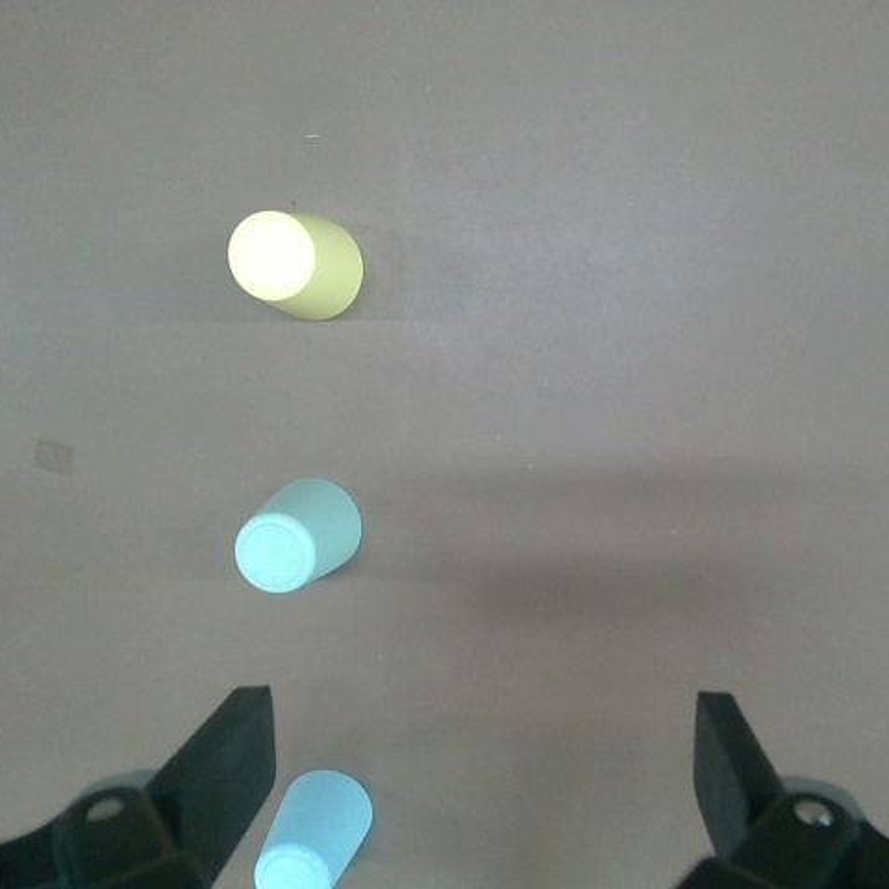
**Question:** Compared with panning right, does panning the camera left carry more or less chance of the yellow cup at [297, 265] blocking the middle of the view?
**Answer:** more

**Question:** To drag the yellow cup at [297, 265] toward the centre of the photo, which way should it be pulled, right or left?
**Answer:** right

**Question:** If I rotate the picture 270 degrees clockwise, is the gripper above or below the mint cup at [297, 534]?
**Answer:** above

**Question:** Sweeping your eyes across from the right edge, would the mint cup at [297, 534] be seen after or before the midpoint?
**Answer:** after

**Question:** Which side of the gripper, left or right, faces away from the blue cup at [315, 836] in the camera image?
**Answer:** right

